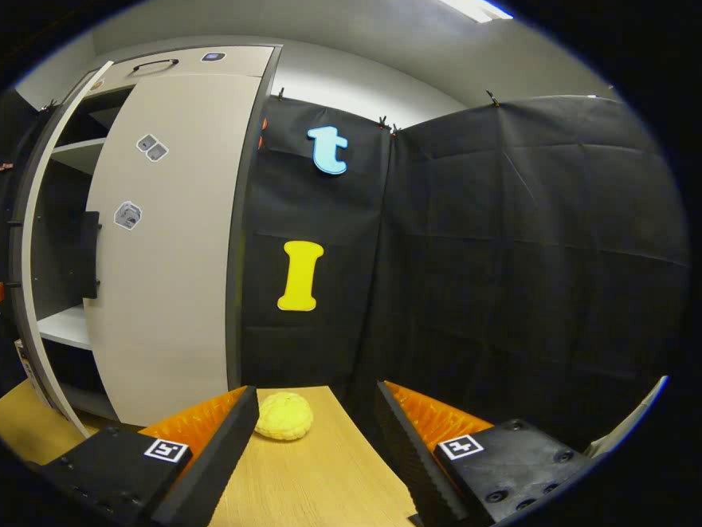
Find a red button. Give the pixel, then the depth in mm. I don't see a red button.
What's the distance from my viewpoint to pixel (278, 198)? 940 millimeters.
